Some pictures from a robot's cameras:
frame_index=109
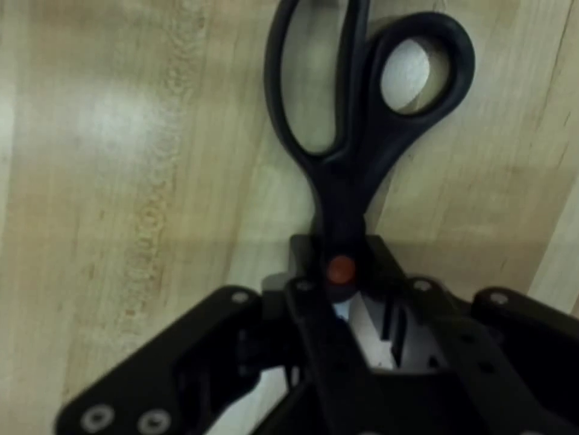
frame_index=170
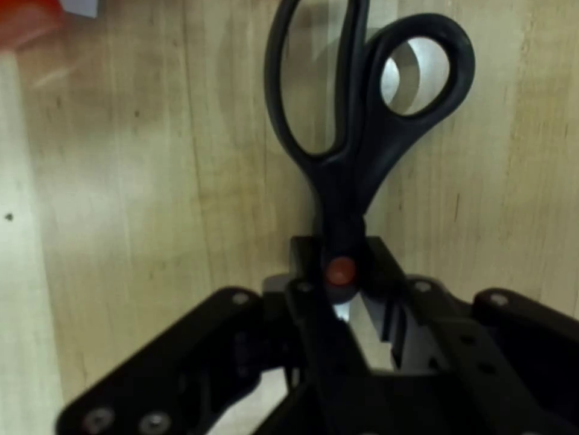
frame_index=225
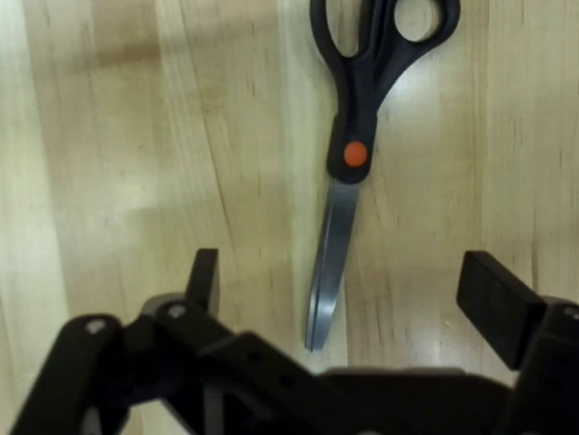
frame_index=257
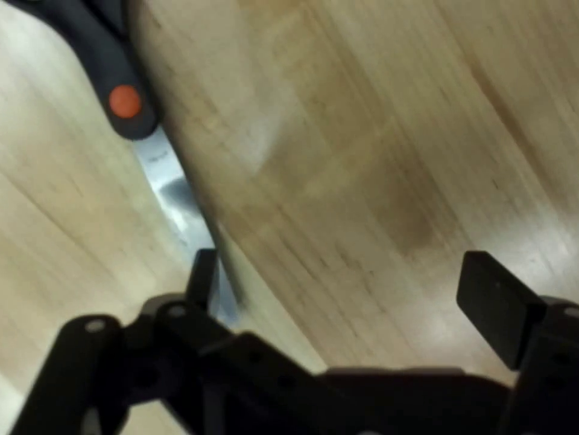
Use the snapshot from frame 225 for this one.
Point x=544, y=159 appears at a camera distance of 9.7 inches.
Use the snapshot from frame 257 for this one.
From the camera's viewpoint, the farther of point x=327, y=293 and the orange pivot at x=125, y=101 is point x=327, y=293.
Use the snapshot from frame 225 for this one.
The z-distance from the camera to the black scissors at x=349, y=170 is 8.0 inches.
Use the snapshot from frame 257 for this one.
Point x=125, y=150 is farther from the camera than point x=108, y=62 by 0.9 inches.
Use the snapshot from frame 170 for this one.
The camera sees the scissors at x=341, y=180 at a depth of 6.0 inches.
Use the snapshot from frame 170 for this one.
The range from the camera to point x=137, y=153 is 6.2 inches.
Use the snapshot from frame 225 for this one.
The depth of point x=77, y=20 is 7.1 inches.
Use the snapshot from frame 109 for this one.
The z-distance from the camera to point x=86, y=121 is 5.6 inches.
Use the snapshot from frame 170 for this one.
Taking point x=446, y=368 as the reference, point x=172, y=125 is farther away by 2.7 inches.
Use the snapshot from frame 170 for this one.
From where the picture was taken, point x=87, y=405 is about 3.1 inches away.
